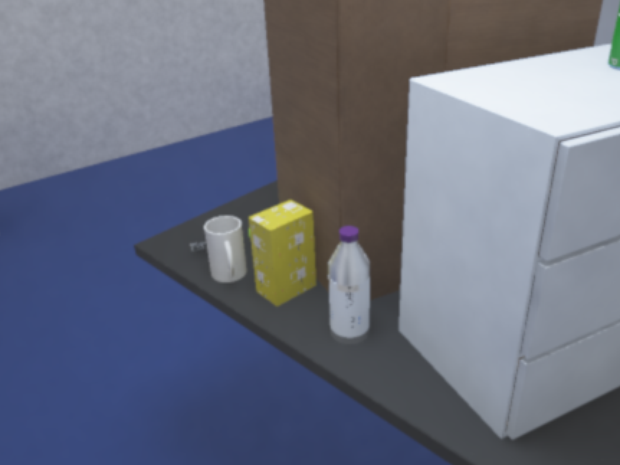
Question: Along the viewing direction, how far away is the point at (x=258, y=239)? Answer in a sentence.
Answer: In camera coordinates, the point at (x=258, y=239) has a depth of 98.6 cm.

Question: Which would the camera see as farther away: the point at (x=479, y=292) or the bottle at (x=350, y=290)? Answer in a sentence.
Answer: Between the point at (x=479, y=292) and the bottle at (x=350, y=290), the object deeper in the scene is the bottle at (x=350, y=290).

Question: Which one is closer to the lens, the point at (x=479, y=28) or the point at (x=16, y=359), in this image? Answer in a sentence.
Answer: Comparing the point at (x=479, y=28) and the point at (x=16, y=359), the smaller distance from the camera belongs to the point at (x=479, y=28).

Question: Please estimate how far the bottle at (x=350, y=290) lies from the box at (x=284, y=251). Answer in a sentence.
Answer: The real-world distance between the bottle at (x=350, y=290) and the box at (x=284, y=251) is approximately 16.6 cm.

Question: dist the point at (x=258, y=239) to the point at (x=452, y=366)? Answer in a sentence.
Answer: The segment joining the point at (x=258, y=239) and the point at (x=452, y=366) has a length of 39.2 cm.

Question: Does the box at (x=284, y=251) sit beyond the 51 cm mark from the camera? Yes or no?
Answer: yes

